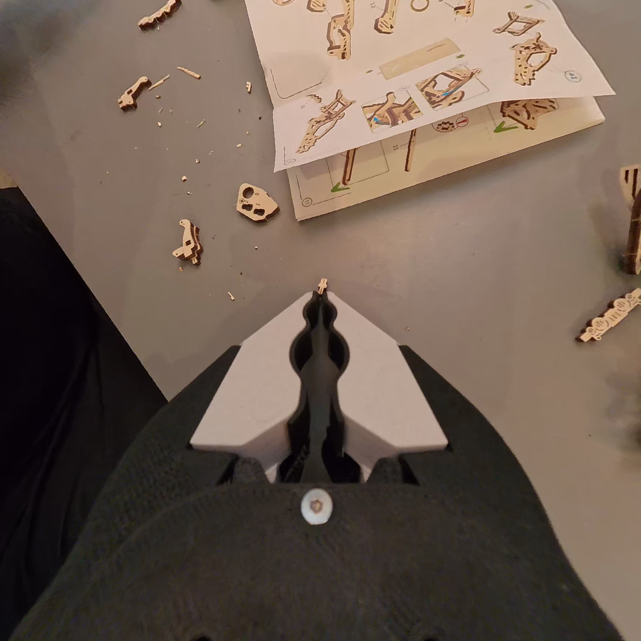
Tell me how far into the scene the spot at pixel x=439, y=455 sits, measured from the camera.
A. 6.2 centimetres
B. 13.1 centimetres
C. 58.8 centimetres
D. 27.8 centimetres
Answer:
A
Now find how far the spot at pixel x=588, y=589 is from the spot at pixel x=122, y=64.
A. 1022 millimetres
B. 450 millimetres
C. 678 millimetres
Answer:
B
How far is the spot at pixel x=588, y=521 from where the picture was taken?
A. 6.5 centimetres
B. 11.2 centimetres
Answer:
B
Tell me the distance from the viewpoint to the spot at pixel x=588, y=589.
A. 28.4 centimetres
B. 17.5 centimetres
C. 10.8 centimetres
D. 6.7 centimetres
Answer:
C
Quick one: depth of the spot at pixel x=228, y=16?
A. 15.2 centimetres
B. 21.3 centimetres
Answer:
B
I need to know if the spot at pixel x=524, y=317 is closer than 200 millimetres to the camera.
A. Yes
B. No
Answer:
A
